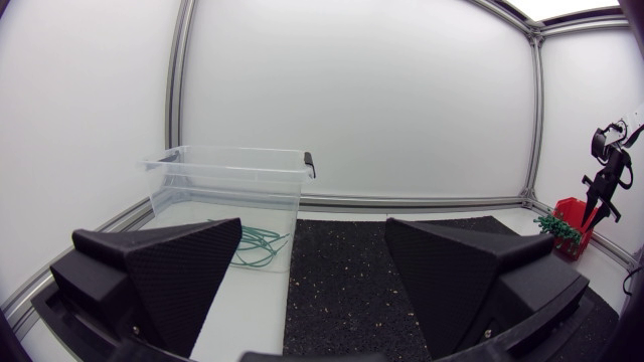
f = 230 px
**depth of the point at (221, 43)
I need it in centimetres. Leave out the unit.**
55.2

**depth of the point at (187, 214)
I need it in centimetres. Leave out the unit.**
30.9

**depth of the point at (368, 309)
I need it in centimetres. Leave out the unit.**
25.0

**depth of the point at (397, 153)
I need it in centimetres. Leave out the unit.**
63.4

